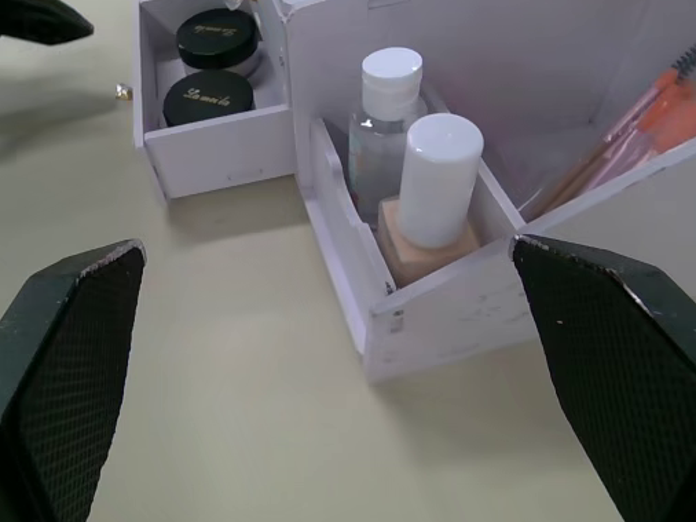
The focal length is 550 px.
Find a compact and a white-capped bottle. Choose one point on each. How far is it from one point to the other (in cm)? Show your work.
Compact: at (208, 94), depth ≈ 32.9 cm
White-capped bottle: at (392, 106), depth ≈ 22.7 cm
Gap across the image ≈ 9.5 cm
Depth gap = 32.9 - 22.7 = 10.2 cm
Distance = sqrt(gap across the image^2 + depth gap^2) = sqrt(9.5^2 + 10.2^2) = 13.9 cm
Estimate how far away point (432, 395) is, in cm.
24.7
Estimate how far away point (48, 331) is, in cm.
6.4
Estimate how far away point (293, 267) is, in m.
0.30
